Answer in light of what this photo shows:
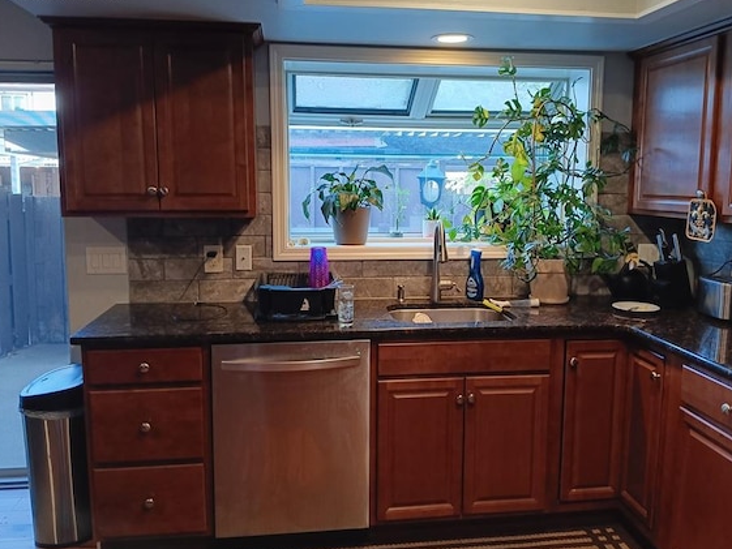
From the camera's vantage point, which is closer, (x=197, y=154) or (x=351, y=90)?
(x=197, y=154)

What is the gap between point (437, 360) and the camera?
98.5 inches

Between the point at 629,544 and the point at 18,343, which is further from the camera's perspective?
the point at 18,343

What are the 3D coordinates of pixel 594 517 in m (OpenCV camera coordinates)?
(0.99, 1.05, 2.73)

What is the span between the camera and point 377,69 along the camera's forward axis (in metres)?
3.04

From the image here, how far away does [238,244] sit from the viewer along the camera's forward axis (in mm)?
2938

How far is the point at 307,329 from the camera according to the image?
7.99 feet

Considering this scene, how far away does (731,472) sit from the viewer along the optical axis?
1.93 meters

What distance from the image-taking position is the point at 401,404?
8.22 feet

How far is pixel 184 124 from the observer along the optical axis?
8.36 feet

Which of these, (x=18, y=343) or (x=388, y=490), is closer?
(x=388, y=490)

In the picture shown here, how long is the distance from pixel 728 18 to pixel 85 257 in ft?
9.30

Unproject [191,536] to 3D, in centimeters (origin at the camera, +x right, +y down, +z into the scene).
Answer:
(-69, 103, 251)

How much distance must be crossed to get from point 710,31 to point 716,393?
1430 mm

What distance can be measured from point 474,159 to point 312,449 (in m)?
1.72

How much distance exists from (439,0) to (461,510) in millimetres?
2020

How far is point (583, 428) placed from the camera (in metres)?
2.60

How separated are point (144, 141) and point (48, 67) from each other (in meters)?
0.68

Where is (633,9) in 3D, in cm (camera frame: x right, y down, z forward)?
(105, -104, 244)

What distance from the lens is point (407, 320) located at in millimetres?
2934

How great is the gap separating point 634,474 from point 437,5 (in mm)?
1987
